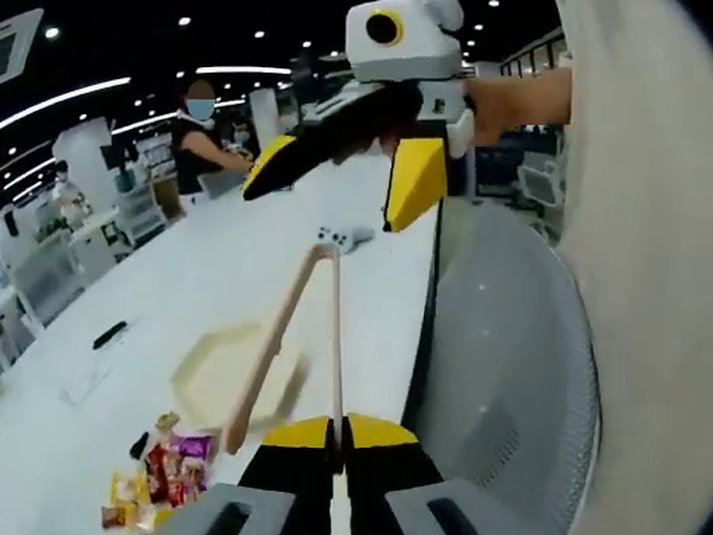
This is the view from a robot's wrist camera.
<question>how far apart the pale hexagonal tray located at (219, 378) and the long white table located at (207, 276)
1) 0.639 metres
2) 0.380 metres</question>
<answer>2)</answer>
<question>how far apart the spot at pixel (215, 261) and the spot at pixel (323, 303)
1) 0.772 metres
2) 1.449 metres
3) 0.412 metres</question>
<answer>3)</answer>
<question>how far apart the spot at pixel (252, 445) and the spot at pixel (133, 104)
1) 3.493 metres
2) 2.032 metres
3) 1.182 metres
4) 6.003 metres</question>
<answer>4)</answer>
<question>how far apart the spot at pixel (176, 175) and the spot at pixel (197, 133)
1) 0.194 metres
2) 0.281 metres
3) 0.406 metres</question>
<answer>2)</answer>
